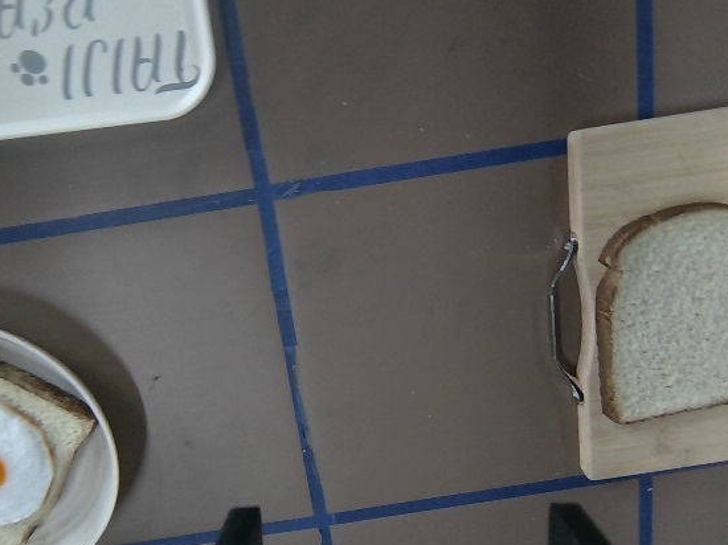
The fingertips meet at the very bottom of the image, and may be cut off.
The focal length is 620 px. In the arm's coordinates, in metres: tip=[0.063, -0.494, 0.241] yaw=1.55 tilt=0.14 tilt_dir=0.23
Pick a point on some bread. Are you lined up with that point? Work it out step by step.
Bread: at (682, 295)
Going straight down, the gripper lands at: (363, 307)
Gap right in the picture ≈ 0.200 m
Gap up in the picture ≈ 0.006 m
Picture right, in the arm's axes = (cos(yaw), sin(yaw)) = (cos(1.55), sin(1.55)) = (0.021, 1.000)
Picture up, in the arm's axes = (-sin(yaw), cos(yaw)) = (-1.000, 0.021)
Move = gap right × picture right + gap up × picture up = 0.200 × (0.021, 1.000) + 0.006 × (-1.000, 0.021) = (-0.002, 0.200) m
New position = tip + move = (0.063, -0.494) + (-0.002, 0.200) = (0.061, -0.294) m
Distance to move = √((-0.002)² + 0.200²) = 0.200 m
Lined up (within 0.02 m)? 0.200 ≥ 0.02, so no
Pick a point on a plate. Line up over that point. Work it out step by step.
Plate: at (73, 527)
Going straight down, the gripper lands at: (363, 307)
Gap right in the picture ≈ -0.206 m
Gap up in the picture ≈ -0.152 m
Picture right, in the arm's axes = (cos(yaw), sin(yaw)) = (cos(1.55), sin(1.55)) = (0.021, 1.000)
Picture up, in the arm's axes = (-sin(yaw), cos(yaw)) = (-1.000, 0.021)
Move = gap right × picture right + gap up × picture up = -0.206 × (0.021, 1.000) + (-0.152) × (-1.000, 0.021) = (0.148, -0.209) m
New position = tip + move = (0.063, -0.494) + (0.148, -0.209) = (0.211, -0.703) m
Distance to move = √(0.148² + (-0.209)²) = 0.256 m
Lined up already (within 0.02 m)? 0.256 ≥ 0.02, so no
